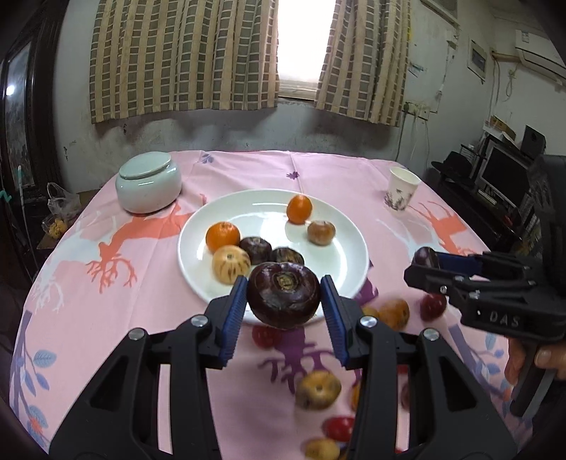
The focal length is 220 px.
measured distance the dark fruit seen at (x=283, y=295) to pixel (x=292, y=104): 100 cm
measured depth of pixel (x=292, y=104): 91 cm
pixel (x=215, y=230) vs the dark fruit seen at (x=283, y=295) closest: the dark fruit seen at (x=283, y=295)
